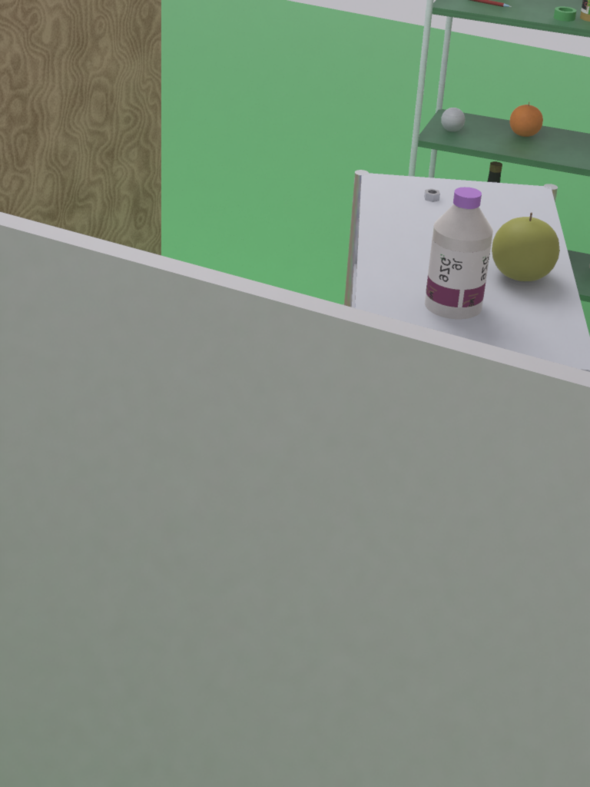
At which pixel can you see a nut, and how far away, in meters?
(432,195), 1.776 meters

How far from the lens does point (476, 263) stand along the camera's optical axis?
4.823ft

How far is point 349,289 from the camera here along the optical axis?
1.94m

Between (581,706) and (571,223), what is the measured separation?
136.96 inches

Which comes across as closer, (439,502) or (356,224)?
(439,502)

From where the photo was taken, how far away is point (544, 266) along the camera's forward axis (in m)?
1.56

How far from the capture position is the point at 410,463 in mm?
988

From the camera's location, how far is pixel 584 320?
1.52 metres

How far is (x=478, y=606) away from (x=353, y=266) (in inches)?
37.94

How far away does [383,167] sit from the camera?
4657mm

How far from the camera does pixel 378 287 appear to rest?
61.37 inches

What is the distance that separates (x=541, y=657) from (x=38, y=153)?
3.669ft

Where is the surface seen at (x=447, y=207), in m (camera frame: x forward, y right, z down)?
(1.767, 0.202, -0.246)

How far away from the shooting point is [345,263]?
4001 mm

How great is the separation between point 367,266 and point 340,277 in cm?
231.9

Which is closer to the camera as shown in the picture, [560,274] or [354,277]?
[560,274]

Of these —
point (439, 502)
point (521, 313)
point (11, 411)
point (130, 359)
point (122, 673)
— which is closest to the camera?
point (439, 502)

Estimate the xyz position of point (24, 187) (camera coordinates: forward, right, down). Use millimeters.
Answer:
(1830, -372, -283)
